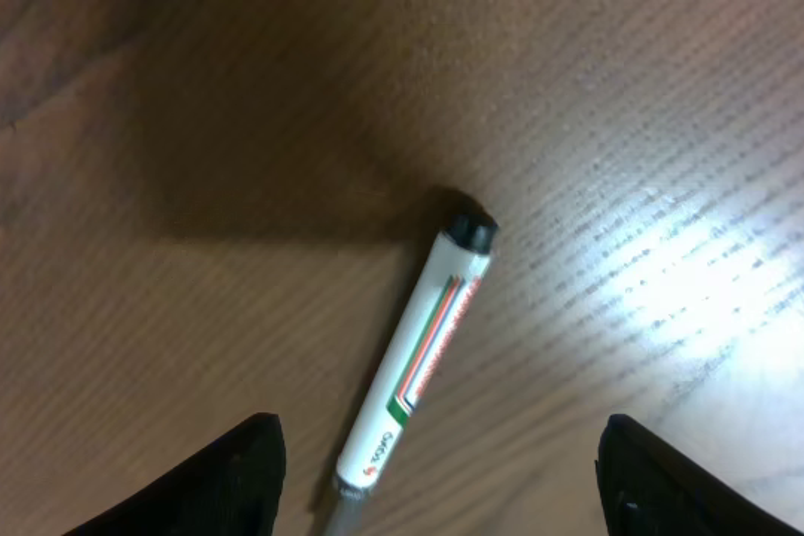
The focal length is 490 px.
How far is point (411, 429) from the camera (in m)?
0.169
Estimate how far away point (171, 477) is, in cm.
6.7
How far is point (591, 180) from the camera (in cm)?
13.4
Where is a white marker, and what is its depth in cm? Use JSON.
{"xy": [457, 261], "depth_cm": 12.8}
